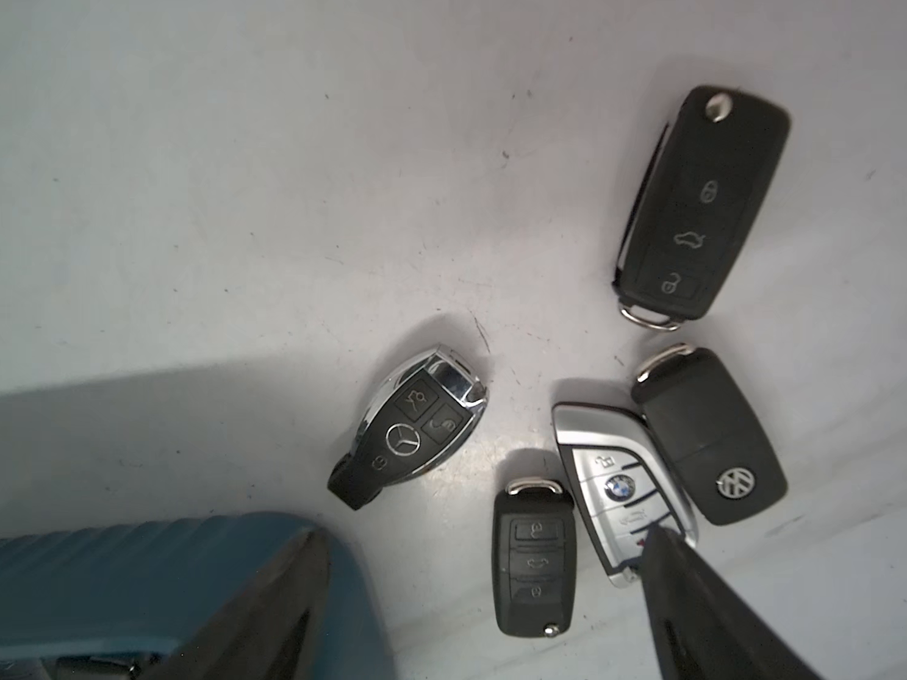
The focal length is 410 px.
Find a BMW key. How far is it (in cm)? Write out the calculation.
Location: (632, 497)
Opposite edges: (580, 500), (663, 462)
Size in the image = √((663 − 580)² + (500 − 462)²) = 91 px
Physical size ≈ 3.3 cm
Depth = focal length × physical size ÷ size in the image = 410 × 3.3 ÷ 91 = 14.9 cm
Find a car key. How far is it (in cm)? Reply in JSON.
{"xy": [717, 152], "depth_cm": 11.8}
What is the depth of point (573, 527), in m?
0.157
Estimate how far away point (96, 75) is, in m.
0.136
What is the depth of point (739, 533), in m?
0.170
